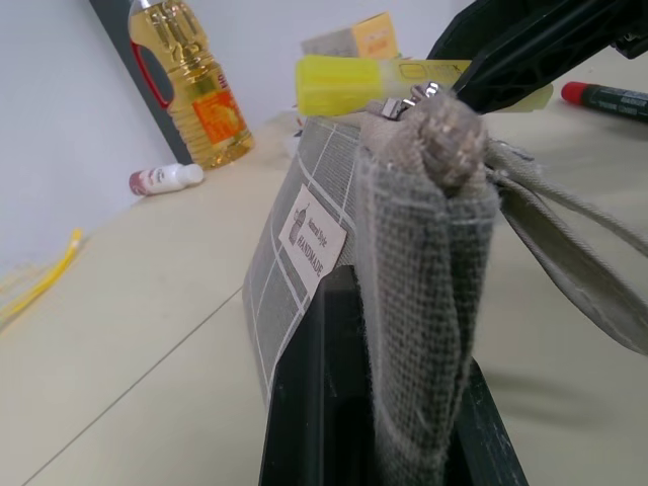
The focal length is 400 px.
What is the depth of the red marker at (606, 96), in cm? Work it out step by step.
Physical size ≈ 2.0 cm
Endpoints: (603, 111), (608, 87)
Apparent size = √((608 − 603)² + (111 − 87)²) = 25 px
Depth = focal length × physical size ÷ apparent size = 400 × 2.0 ÷ 25 = 32.0 cm
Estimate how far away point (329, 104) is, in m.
0.159
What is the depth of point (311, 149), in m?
0.153
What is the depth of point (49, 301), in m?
0.391
